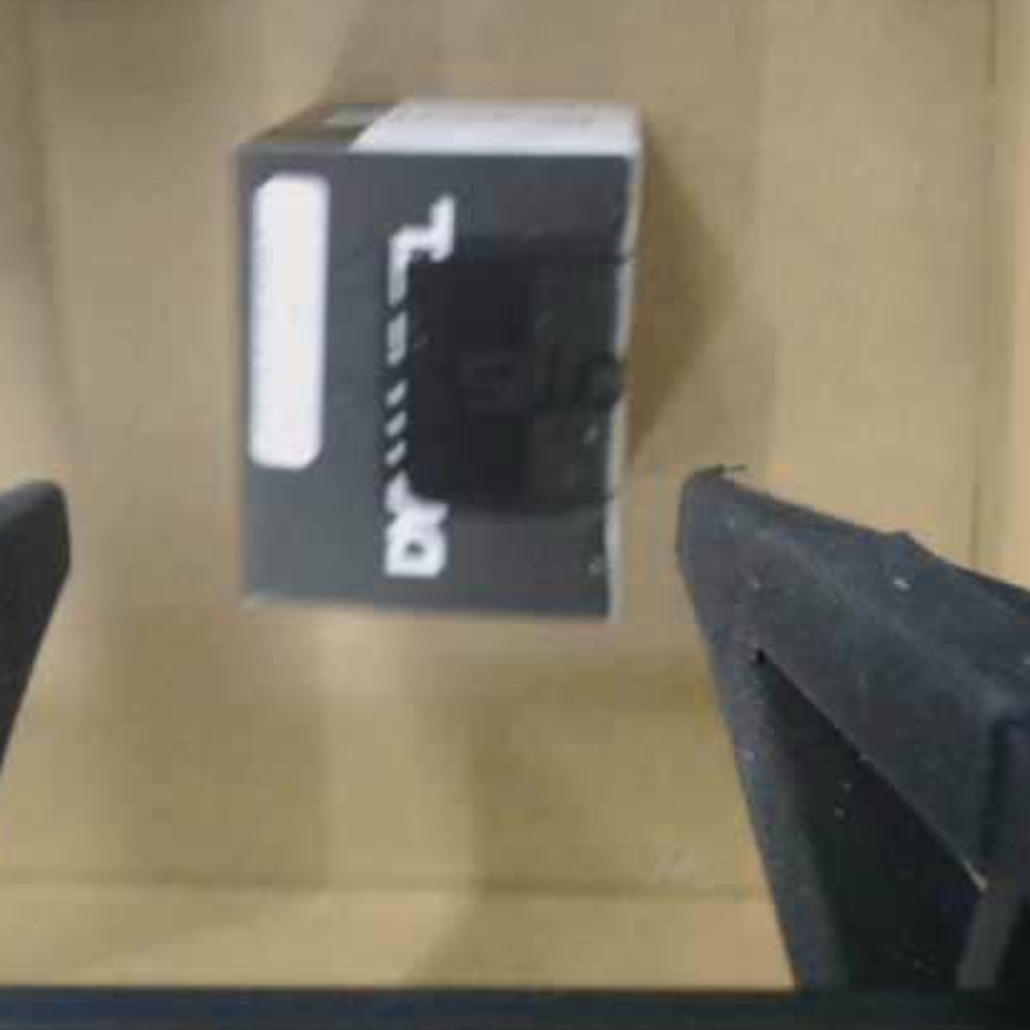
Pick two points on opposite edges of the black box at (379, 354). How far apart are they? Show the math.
True span ≈ 4.5 cm
Opposite edges: (245, 352), (623, 360)
Span in the image = √((623 − 245)² + (360 − 352)²) = 378 px
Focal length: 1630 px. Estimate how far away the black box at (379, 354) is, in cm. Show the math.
Depth = focal length × true span ÷ span in the image = 1630 × 4.5 ÷ 378 = 19.4 cm
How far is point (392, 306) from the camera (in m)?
0.19
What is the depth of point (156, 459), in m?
0.27
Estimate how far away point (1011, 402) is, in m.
0.22
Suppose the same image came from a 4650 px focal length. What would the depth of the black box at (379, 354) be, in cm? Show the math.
Depth = focal length × true span ÷ span in the image = 4650 × 4.5 ÷ 378 = 55.4 cm
